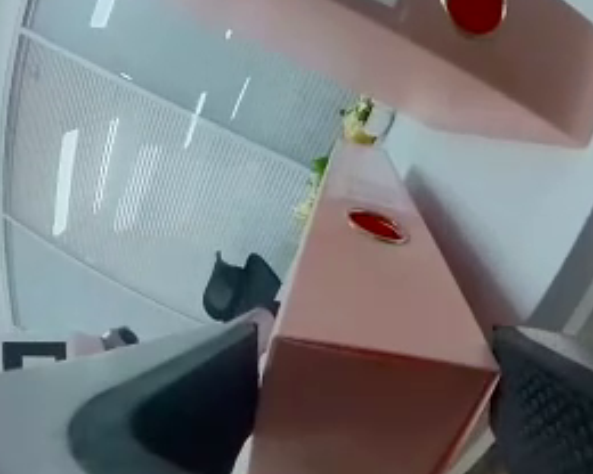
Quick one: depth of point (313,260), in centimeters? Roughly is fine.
It's 11 centimeters away.

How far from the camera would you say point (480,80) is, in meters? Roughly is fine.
That's 0.11 meters.

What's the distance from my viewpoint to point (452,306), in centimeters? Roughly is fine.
Around 10 centimeters.

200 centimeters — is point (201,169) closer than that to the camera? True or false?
true

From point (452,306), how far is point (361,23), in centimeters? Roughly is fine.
About 11 centimeters.

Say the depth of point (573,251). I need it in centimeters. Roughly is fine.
I'd estimate 12 centimeters.

